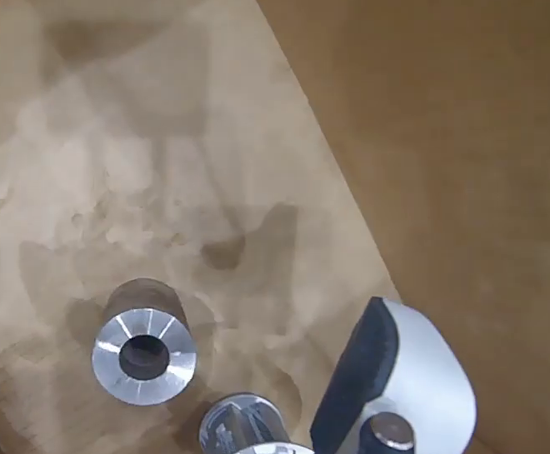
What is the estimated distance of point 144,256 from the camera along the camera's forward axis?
0.184m

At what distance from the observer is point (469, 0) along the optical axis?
0.106 m

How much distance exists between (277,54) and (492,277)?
0.402ft

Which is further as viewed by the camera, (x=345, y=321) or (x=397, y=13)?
(x=345, y=321)

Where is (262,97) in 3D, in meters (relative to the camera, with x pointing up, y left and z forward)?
(0.056, 0.007, 0.191)

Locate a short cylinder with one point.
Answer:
(144, 356)

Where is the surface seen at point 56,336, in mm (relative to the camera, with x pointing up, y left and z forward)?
(-54, 106, 176)

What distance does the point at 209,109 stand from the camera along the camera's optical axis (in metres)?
0.185

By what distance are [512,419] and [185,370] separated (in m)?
0.140

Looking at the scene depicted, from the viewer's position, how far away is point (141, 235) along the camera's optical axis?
18.2cm

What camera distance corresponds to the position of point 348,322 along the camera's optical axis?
0.219 meters

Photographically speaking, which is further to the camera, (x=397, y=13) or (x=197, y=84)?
(x=197, y=84)

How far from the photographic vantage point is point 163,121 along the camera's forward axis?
7.06 inches

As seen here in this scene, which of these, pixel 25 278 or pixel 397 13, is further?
pixel 25 278

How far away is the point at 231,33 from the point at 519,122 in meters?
0.119

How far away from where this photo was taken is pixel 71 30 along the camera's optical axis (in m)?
0.164

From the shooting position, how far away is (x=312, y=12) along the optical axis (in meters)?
0.157

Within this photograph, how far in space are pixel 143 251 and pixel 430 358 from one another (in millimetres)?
133
